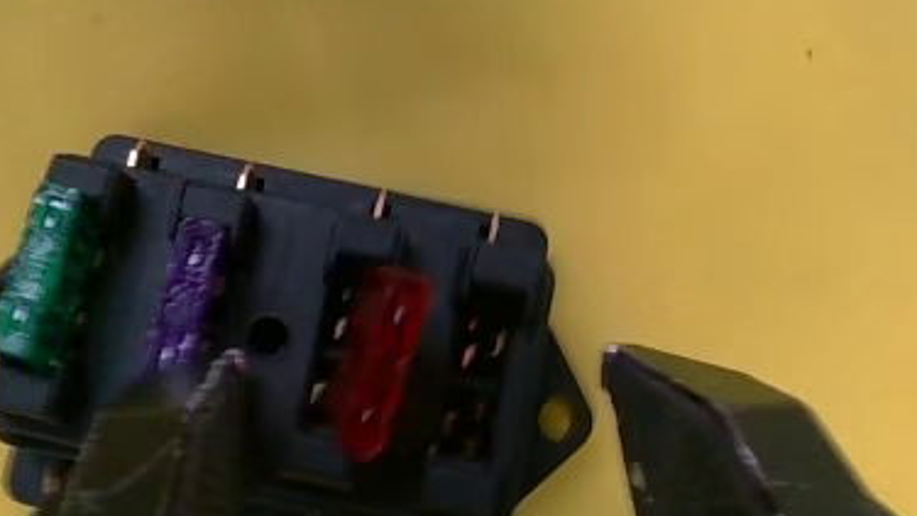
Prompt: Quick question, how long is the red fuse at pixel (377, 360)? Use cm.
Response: It comes to about 2.2 centimeters.

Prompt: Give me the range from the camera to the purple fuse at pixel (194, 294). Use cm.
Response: Estimated at 11.0 centimeters.

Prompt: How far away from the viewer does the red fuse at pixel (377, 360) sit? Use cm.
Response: Somewhere near 11.1 centimeters.

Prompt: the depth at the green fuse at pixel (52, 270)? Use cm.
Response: 11.0 centimeters from the camera.

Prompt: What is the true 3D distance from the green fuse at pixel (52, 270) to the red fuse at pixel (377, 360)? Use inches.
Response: It comes to 1.5 inches.

